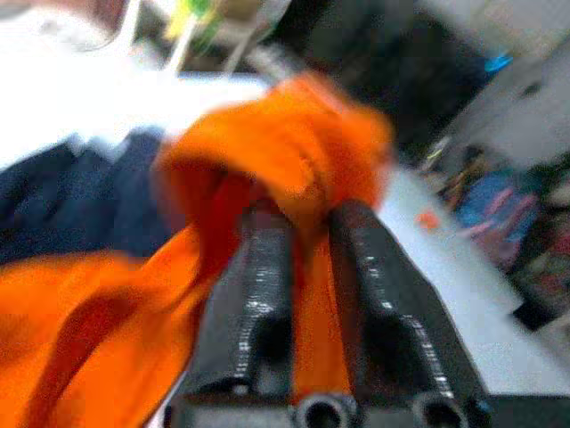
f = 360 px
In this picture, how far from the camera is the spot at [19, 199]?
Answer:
245 millimeters
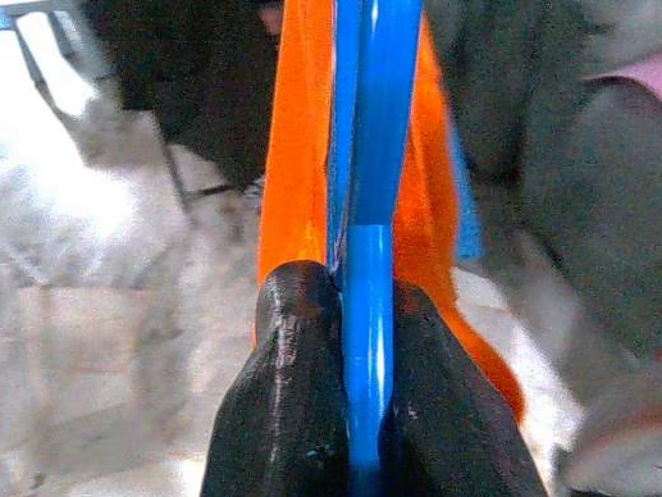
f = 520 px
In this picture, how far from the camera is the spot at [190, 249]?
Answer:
1194 millimeters
